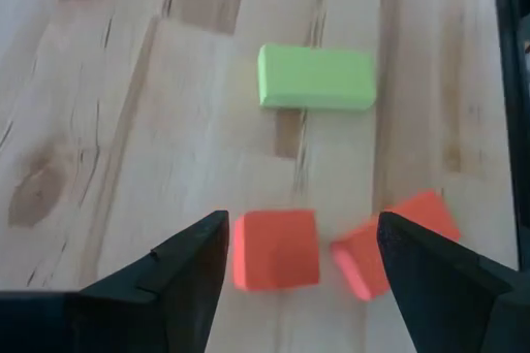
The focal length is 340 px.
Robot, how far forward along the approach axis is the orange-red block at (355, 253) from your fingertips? 1.2 inches
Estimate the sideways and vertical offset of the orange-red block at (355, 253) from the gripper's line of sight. right 0.9 inches, down 1.2 inches
